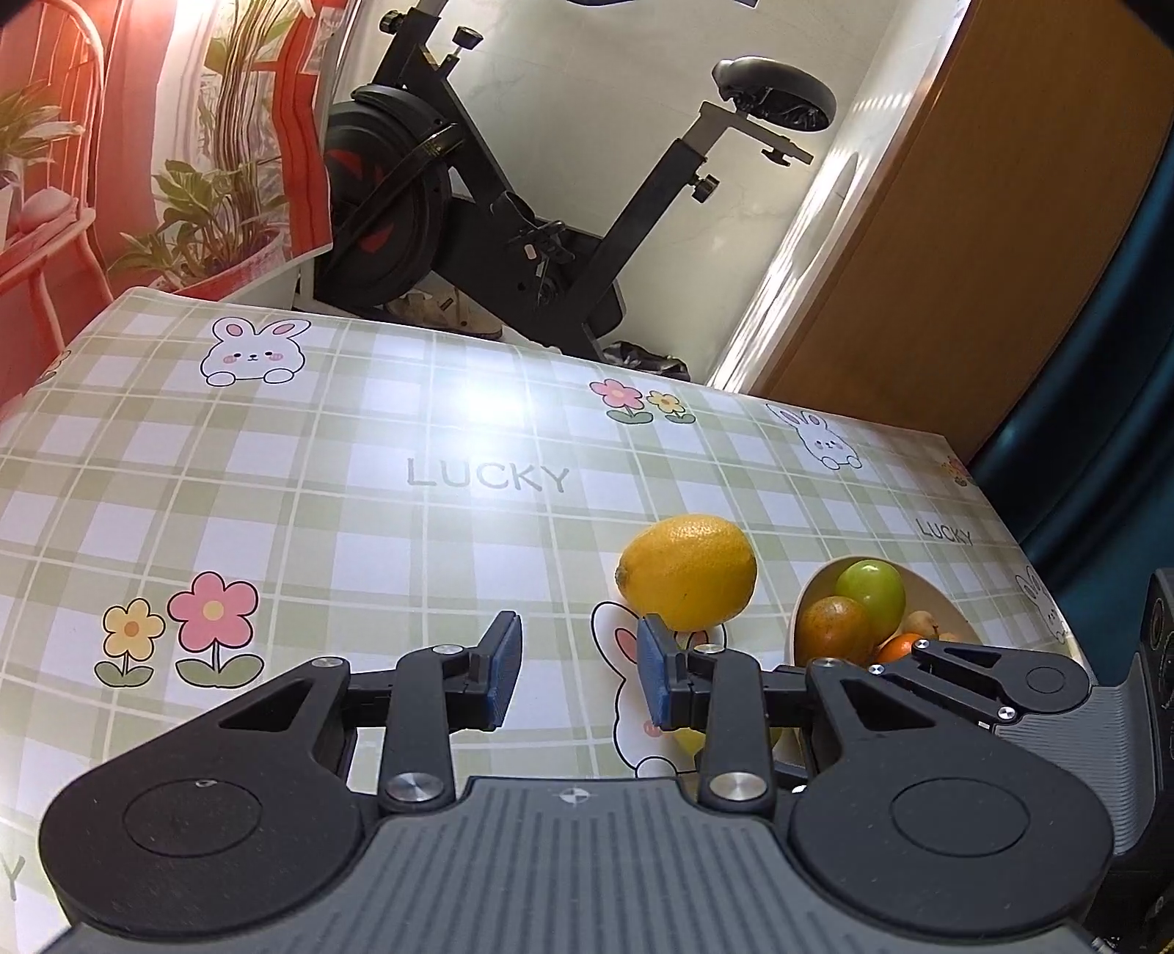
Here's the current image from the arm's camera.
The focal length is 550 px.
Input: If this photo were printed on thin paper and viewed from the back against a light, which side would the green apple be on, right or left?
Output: left
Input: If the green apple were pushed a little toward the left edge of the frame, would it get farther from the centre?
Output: no
